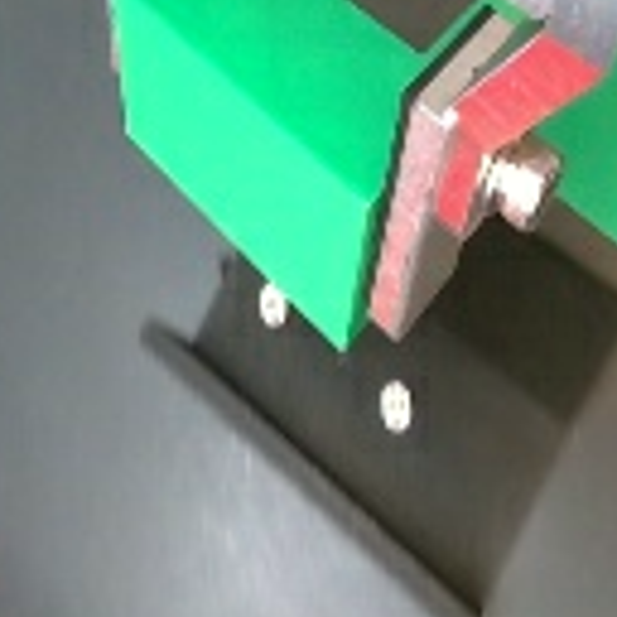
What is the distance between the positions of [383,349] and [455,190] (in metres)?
0.151

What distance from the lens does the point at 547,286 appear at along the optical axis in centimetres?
25.8

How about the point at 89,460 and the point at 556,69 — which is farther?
the point at 89,460

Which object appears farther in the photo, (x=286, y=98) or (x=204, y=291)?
(x=204, y=291)

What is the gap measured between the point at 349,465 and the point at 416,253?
0.144 m

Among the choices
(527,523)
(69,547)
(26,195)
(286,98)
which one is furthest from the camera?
(26,195)

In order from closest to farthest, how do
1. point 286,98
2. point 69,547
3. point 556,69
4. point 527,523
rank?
point 556,69
point 286,98
point 527,523
point 69,547

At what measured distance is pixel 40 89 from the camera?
313 millimetres

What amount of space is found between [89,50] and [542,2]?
0.248m

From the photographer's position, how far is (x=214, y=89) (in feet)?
0.463

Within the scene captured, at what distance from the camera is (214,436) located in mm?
280

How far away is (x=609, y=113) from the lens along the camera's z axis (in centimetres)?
15.8

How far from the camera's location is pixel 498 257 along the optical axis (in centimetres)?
26.3

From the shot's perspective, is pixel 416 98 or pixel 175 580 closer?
pixel 416 98

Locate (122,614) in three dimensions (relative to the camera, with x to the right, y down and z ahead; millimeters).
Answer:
(-70, 86, 277)

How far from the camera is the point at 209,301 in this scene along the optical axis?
28.7 centimetres

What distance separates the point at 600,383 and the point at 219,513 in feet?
0.441

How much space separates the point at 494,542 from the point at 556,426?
0.034 meters

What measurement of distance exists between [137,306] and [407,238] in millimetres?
187

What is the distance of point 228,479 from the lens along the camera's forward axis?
277 mm

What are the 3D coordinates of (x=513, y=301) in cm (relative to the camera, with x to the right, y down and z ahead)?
(6.7, -0.2, 25.9)

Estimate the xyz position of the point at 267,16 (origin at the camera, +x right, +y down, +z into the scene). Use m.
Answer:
(-0.008, -0.042, 0.146)

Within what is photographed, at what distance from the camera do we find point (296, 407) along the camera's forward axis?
26.9 cm
